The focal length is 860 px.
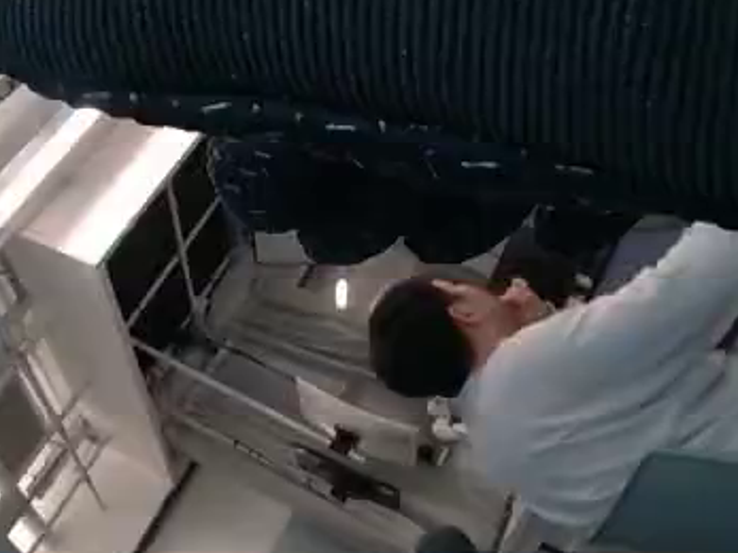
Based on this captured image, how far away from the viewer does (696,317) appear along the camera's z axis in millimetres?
1190

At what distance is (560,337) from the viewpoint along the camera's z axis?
1.24 m

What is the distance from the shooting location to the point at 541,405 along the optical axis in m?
1.25

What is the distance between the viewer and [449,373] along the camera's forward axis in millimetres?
1419

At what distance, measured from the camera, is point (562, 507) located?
4.219 ft

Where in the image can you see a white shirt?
[607, 398]

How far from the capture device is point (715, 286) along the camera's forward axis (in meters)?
1.18

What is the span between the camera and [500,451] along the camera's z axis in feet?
4.29

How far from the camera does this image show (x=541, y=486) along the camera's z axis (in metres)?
1.29

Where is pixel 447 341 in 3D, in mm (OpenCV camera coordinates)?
(129, 109, 1410)
